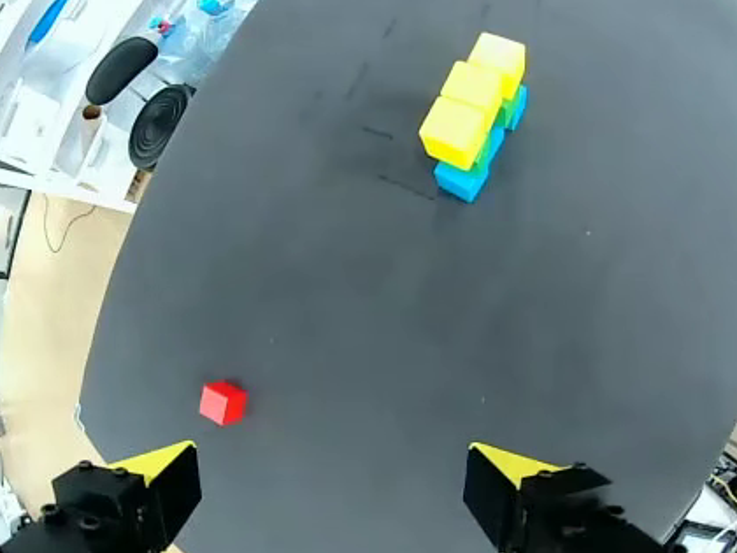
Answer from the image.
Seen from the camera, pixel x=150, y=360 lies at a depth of 36.4 centimeters.
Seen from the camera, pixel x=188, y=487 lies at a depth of 8.4 centimeters.
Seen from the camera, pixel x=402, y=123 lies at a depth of 30.5 centimeters.
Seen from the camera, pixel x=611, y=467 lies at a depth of 21.6 centimeters.
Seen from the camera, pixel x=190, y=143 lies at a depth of 38.3 centimeters.
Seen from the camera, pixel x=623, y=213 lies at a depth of 24.0 centimeters.
